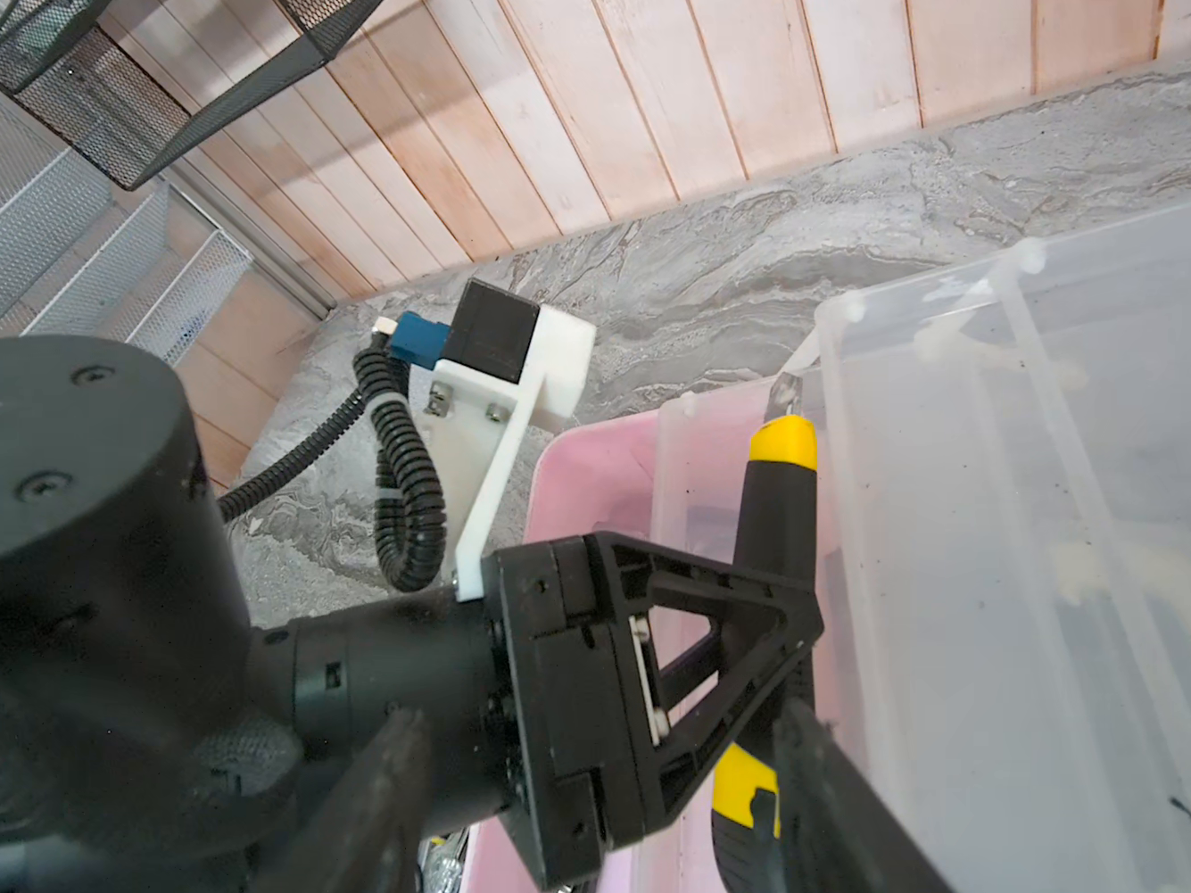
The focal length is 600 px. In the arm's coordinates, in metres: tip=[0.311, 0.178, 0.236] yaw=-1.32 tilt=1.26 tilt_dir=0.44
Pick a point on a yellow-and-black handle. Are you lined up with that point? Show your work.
Yellow-and-black handle: pixel (777, 505)
Spot straight below the gripper: (867, 880)
Offset right in the picture ≈ 0.023 m (measured in the arm's xy plane; from this camera angle, the point appears left of the landing spot)
Offset up in the picture ≈ 0.085 m
Picture right, in the arm's axes = (cos(yaw), sin(yaw)) = (cos(-1.32), sin(-1.32)) = (0.248, -0.969)
Picture up, in the arm's axes = (-sin(yaw), cos(yaw)) = (0.969, 0.248)
Move = offset right * picture right + offset up * picture up = 0.023 * (0.248, -0.969) + 0.085 * (0.969, 0.248) = (0.088, -0.001) m
Target = tip + move = (0.311, 0.178) + (0.088, -0.001) = (0.399, 0.177) m
Length of the move = sqrt(0.088^2 + (-0.001)^2) = 0.088 m
Lined up (within 0.02 m)? 0.088 >= 0.02, so no
